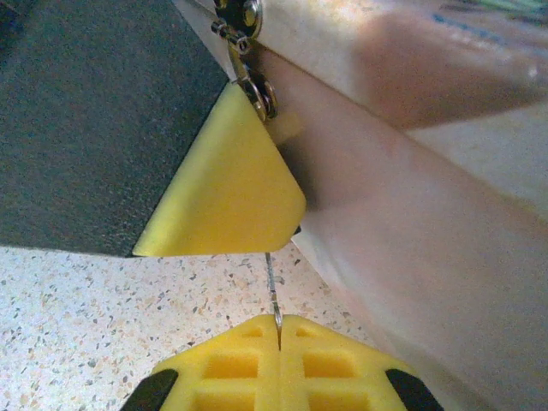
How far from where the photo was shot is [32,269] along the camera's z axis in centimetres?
19.7

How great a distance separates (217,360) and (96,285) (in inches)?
5.37

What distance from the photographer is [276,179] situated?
75 mm

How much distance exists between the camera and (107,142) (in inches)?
2.11

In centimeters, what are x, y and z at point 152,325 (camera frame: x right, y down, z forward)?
(-5.8, 5.5, 15.7)

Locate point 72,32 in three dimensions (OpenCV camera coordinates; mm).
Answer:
(-29, -25, 48)

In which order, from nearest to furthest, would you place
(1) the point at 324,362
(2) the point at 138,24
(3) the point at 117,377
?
(2) the point at 138,24 < (1) the point at 324,362 < (3) the point at 117,377

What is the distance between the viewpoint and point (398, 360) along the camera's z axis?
67mm

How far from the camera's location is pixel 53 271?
0.192 m

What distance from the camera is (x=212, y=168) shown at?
60mm

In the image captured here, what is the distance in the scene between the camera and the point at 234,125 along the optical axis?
6.1 cm

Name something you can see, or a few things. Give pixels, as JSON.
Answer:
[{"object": "pink box", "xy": [411, 223]}]

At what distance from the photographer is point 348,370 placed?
0.071m

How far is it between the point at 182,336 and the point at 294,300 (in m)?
0.053

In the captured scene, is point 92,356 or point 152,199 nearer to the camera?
point 152,199

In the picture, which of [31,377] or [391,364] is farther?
[31,377]

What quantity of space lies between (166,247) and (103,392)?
124mm

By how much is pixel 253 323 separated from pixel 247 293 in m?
0.073
